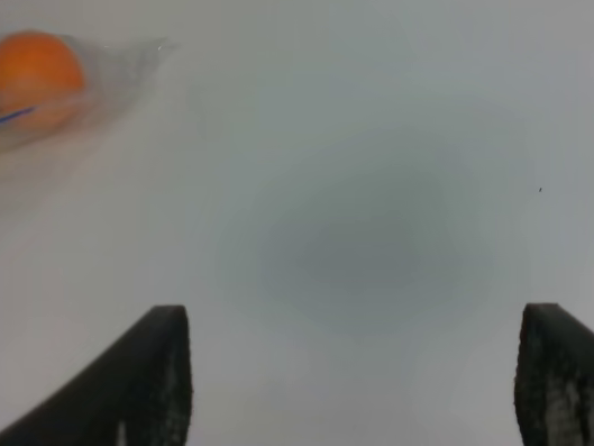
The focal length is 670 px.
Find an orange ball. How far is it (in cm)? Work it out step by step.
Location: (30, 70)
Edge pixels: (13, 112), (59, 38)
Size in the image = √((59 − 13)² + (112 − 38)²) = 87 px
Actual size ≈ 6.8 cm
Depth = focal length × actual size / size in the image = 670 × 6.8 / 87 = 52.4 cm
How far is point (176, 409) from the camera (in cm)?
11.0
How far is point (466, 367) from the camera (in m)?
0.39
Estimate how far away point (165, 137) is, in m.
0.54
